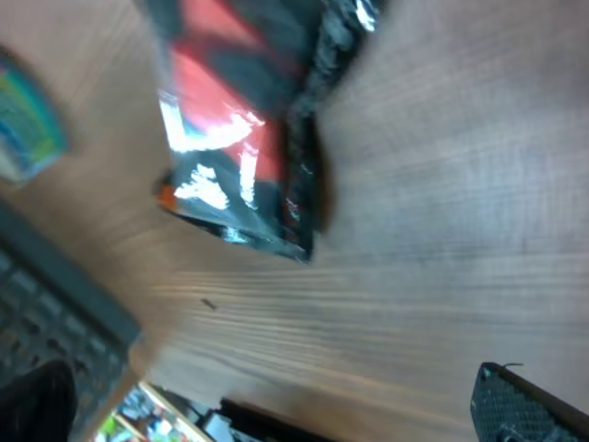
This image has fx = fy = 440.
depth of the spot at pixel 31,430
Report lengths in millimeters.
It's 77 mm away.
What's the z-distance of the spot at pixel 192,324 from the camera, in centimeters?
Roughly 38.3 cm.
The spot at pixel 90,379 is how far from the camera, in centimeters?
Maybe 46.6 cm.
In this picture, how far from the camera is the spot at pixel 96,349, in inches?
Roughly 18.9 in.
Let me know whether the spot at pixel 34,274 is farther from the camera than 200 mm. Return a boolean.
true
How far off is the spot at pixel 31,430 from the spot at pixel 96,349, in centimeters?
~45.2 cm
